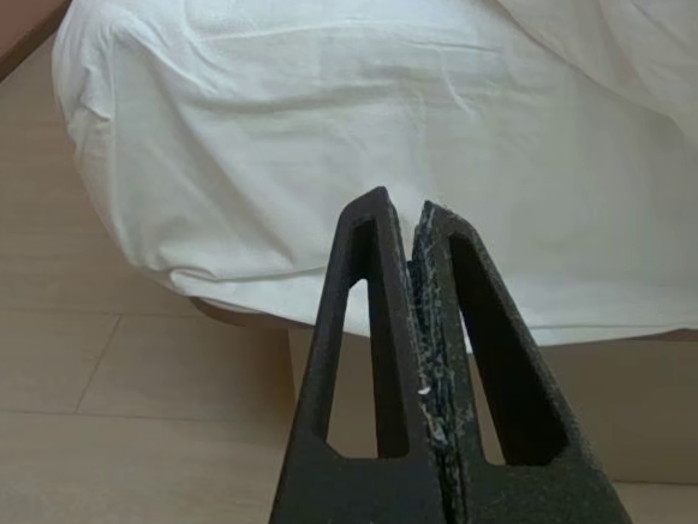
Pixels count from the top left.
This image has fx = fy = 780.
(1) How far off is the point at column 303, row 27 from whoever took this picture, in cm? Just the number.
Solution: 57.8
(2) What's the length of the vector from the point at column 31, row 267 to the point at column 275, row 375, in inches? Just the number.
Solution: 18.7
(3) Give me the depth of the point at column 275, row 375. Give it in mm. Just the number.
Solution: 1022
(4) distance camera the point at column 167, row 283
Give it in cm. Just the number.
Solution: 73.1
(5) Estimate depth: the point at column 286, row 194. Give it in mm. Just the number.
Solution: 622
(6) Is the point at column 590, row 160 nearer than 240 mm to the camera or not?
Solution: no
